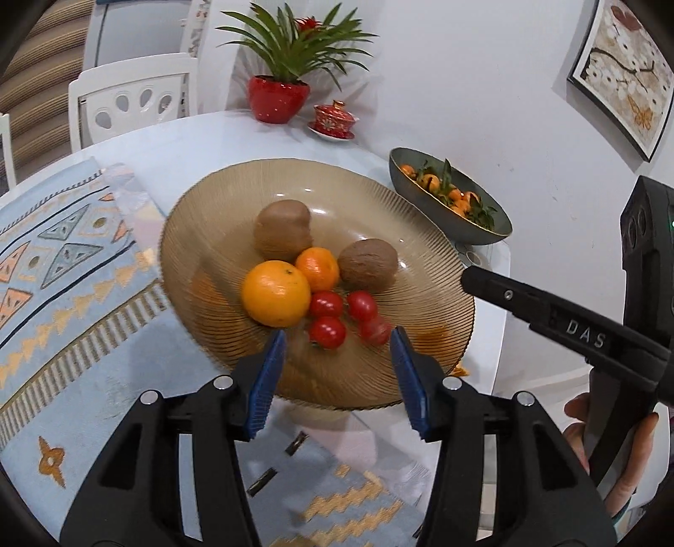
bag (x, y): no bag in view
